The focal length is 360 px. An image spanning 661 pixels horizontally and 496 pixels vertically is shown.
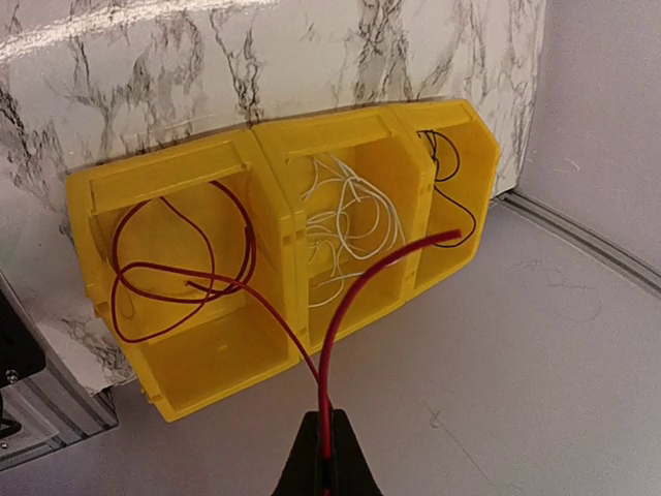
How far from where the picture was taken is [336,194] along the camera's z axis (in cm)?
32.4

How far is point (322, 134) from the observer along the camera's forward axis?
0.238 m

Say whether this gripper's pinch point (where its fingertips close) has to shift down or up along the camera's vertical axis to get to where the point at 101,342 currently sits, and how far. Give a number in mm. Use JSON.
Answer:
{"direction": "down", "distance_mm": 29}

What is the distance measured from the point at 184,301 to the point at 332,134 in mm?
173

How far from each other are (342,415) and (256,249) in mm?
176

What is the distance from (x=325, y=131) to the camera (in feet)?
0.788

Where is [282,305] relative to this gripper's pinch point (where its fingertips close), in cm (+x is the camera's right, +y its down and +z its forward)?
(-2.8, -1.0, 15.0)

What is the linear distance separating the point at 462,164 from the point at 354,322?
201mm

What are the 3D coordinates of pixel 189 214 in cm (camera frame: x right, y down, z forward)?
(-9.7, -2.3, 24.9)

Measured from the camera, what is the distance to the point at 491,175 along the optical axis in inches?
13.09

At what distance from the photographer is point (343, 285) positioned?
0.342 meters

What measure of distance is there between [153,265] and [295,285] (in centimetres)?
10.6

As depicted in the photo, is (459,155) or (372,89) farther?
(459,155)

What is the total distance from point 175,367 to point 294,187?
0.173 metres

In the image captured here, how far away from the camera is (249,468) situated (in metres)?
0.272

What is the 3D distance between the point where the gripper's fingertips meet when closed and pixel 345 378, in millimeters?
272

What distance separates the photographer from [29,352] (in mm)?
213

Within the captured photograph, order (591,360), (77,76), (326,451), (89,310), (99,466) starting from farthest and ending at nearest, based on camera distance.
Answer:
1. (591,360)
2. (99,466)
3. (89,310)
4. (77,76)
5. (326,451)

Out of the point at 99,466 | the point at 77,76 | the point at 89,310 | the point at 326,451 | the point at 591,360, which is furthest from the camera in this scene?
the point at 591,360

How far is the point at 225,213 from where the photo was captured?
10.53 inches

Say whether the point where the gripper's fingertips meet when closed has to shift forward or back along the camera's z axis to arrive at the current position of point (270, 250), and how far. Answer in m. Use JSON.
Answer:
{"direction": "forward", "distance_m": 0.135}

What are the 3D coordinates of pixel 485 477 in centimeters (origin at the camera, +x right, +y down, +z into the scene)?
(14.8, 21.0, 25.2)

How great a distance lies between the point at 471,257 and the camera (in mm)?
387

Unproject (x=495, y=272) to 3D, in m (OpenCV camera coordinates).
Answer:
(0.254, 0.040, 0.480)

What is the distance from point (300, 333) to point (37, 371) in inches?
9.24

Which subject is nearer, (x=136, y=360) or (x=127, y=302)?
(x=136, y=360)

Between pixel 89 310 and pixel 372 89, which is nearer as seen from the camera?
pixel 89 310
